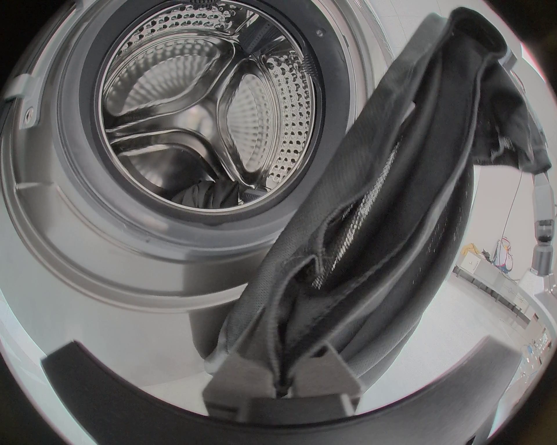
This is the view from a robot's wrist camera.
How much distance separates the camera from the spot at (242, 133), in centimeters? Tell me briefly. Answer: 38.5 cm.
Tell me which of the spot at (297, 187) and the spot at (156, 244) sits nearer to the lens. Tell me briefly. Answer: The spot at (156, 244).
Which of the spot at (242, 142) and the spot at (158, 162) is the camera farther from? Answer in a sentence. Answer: My answer is the spot at (242, 142).
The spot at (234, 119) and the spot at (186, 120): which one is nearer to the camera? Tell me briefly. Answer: The spot at (186, 120), it seems.
